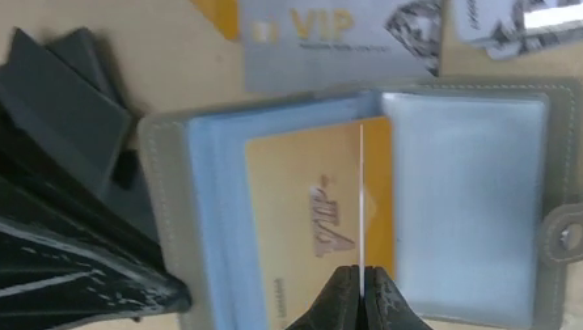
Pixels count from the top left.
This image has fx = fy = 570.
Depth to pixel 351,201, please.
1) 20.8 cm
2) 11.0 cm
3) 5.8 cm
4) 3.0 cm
1)
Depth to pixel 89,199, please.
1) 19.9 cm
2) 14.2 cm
1)
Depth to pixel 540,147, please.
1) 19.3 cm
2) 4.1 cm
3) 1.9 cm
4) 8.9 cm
1)
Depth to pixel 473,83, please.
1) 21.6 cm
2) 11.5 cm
1)
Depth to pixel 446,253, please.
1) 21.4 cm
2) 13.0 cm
1)
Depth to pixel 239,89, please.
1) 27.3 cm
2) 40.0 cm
1)
